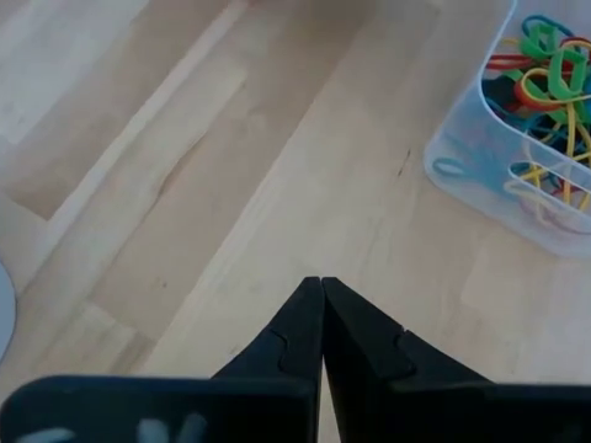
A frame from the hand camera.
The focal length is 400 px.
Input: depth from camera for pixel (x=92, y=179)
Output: Approx. 9.3 inches
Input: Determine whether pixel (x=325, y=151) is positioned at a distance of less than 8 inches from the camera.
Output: Nope
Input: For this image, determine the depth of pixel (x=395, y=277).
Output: Approx. 9.7 inches
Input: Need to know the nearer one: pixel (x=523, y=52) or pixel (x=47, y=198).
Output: Pixel (x=47, y=198)
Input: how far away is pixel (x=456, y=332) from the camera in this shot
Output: Approx. 9.5 inches
